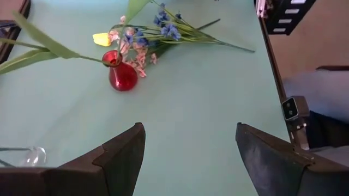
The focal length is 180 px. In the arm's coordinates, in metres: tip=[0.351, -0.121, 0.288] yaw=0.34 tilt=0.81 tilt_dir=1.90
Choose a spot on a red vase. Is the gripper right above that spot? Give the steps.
Red vase: pixel (122, 76)
Going straight down, the gripper lands at: (180, 170)
Gap right in the picture ≈ -0.132 m
Gap up in the picture ≈ 0.195 m
Picture right, in the arm's axes = (cos(yaw), sin(yaw)) = (cos(0.34), sin(0.34)) = (0.943, 0.333)
Picture up, in the arm's axes = (-sin(yaw), cos(yaw)) = (-0.333, 0.943)
Move = gap right × picture right + gap up × picture up = -0.132 × (0.943, 0.333) + 0.195 × (-0.333, 0.943) = (-0.189, 0.140) m
New position = tip + move = (0.351, -0.121) + (-0.189, 0.140) = (0.162, 0.019) m
Distance to move = √((-0.189)² + 0.140²) = 0.235 m
Lined up (within 0.02 m)? 0.235 ≥ 0.02, so no
